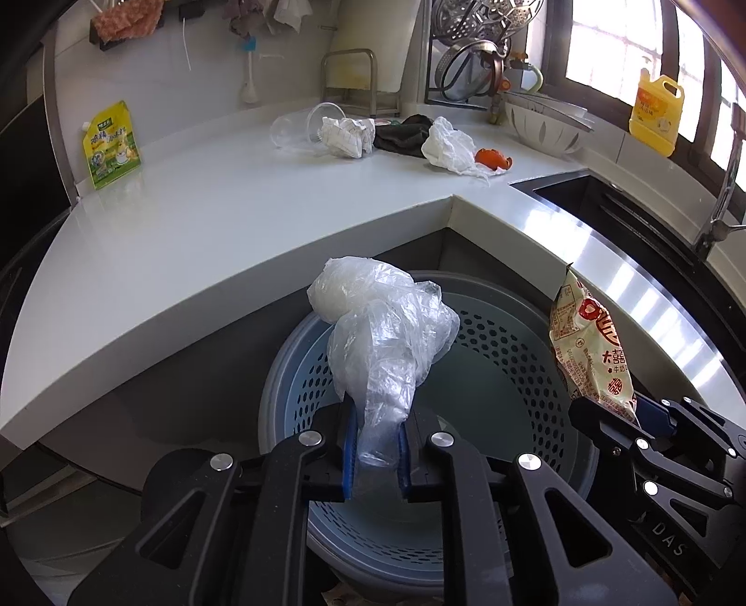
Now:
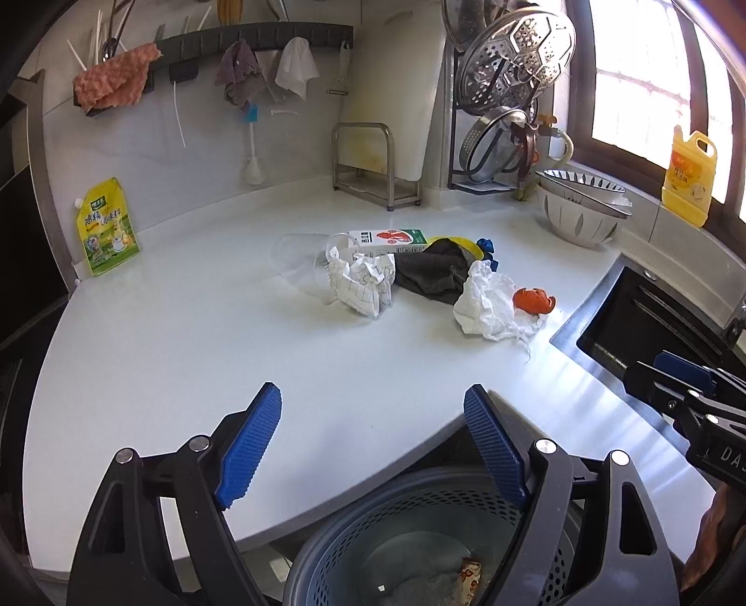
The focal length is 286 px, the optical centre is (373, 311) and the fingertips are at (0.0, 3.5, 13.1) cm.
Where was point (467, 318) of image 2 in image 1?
[433, 157]
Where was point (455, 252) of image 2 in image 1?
[425, 122]
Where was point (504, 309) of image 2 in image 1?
[465, 153]
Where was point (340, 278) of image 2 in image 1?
[330, 127]
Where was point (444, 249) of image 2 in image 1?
[415, 121]
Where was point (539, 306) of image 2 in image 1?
[497, 161]
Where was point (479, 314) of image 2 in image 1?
[442, 150]
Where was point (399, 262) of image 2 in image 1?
[378, 130]
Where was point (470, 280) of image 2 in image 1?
[433, 127]
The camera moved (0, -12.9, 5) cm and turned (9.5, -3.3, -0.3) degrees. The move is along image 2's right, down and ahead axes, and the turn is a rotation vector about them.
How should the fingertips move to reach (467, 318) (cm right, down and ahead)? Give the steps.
Same point in image 1: (433, 157)
Lens distortion: too large to triangulate
Depth ≈ 24.0 cm
Right of the camera ≈ 8.2 cm
Down from the camera ≈ 0.6 cm
Offset = (right, down, depth) - fingertips = (8.2, 0.6, 24.0) - (0.0, 3.5, 13.1) = (8.2, -2.9, 10.9) cm
Between the fingers? no
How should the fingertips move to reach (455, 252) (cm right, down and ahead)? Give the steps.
Same point in image 1: (425, 122)
Lens distortion: too large to triangulate
Depth ≈ 29.0 cm
Right of the camera ≈ 8.7 cm
Down from the camera ≈ -6.2 cm
Offset = (right, down, depth) - fingertips = (8.7, -6.2, 29.0) - (0.0, 3.5, 13.1) = (8.7, -9.7, 15.9) cm
Between the fingers? no
